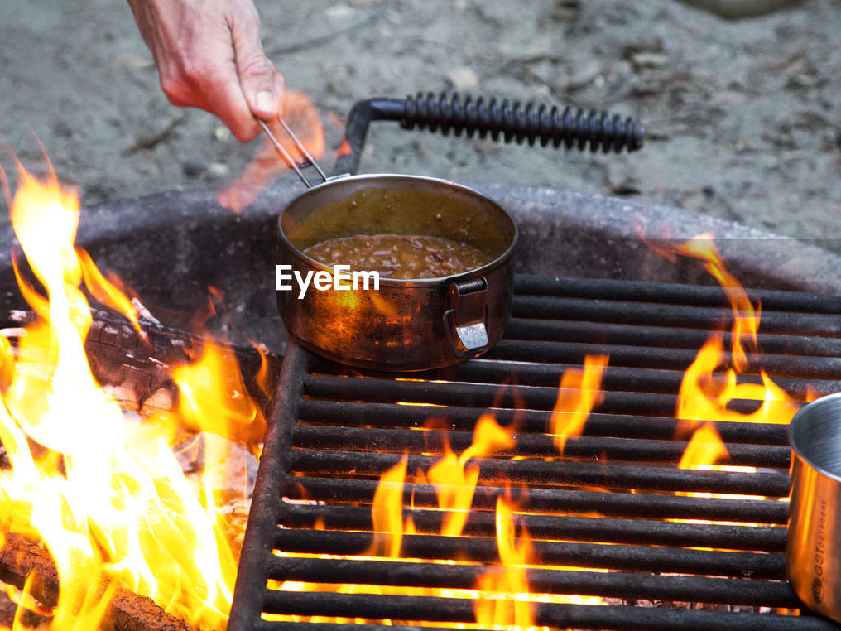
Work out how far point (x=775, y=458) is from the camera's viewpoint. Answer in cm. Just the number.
85.5
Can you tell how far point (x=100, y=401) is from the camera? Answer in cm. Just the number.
93.0
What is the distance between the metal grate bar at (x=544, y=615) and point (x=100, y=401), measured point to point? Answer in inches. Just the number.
12.7
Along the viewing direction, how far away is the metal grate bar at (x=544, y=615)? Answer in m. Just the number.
0.766
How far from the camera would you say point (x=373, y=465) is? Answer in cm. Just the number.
84.7
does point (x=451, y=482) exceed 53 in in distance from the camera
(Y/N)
N.
